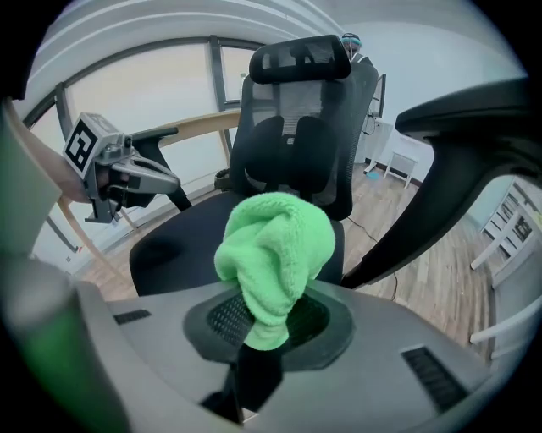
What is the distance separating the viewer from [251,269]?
0.260 ft

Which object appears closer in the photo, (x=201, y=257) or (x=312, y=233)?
(x=312, y=233)

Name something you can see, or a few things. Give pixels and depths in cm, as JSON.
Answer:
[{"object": "seat", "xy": [183, 237], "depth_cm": 29.7}, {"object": "cloth", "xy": [275, 246], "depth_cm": 8.0}]

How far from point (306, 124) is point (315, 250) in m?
0.410

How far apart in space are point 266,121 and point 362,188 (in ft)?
4.852

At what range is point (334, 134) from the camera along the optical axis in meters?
0.316

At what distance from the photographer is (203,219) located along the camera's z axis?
36.3 cm

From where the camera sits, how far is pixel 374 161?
180.5 cm

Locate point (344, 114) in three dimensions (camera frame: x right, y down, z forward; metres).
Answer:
(0.215, -0.291, 0.289)

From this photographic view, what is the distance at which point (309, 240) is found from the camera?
0.084m

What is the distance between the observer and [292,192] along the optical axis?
45.8 centimetres

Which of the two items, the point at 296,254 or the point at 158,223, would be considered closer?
the point at 296,254

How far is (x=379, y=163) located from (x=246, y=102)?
8.152 ft

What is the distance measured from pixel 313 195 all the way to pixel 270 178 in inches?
6.76

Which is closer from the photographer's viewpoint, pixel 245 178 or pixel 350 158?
pixel 350 158

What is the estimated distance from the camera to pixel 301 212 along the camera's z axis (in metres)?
0.083

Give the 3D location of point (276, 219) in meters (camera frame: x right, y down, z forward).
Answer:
(0.003, 0.004, 0.085)

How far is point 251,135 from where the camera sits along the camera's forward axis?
0.440 metres
